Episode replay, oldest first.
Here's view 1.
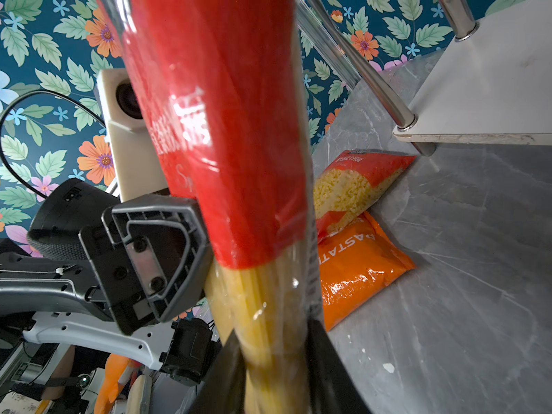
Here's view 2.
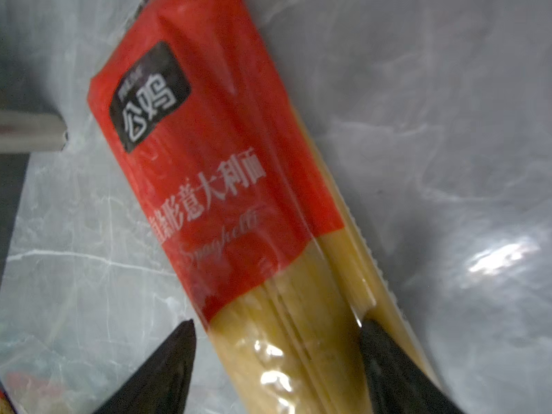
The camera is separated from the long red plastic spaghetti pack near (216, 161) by 7.9 cm.
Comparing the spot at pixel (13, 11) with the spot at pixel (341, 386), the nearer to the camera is the spot at pixel (341, 386).
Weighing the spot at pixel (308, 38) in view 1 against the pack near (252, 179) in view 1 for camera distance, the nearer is the pack near (252, 179) in view 1.
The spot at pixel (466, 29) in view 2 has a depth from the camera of 6.9 cm.
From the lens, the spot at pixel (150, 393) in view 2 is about 6.9 cm away.
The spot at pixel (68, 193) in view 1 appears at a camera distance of 18.7 cm.
